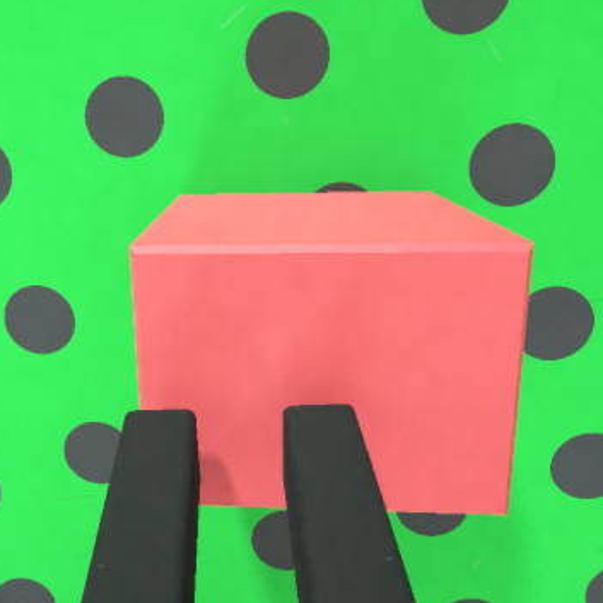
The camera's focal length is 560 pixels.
| forward distance from fingertips along the tool axis to the spot at pixel (573, 492) | 5 centimetres |
| range to the block from gripper tips | 3 centimetres |
| left/right shift for the spot at pixel (573, 492) | right by 11 centimetres |
| Up/down (gripper camera) from the tool axis to the spot at pixel (573, 492) | down |
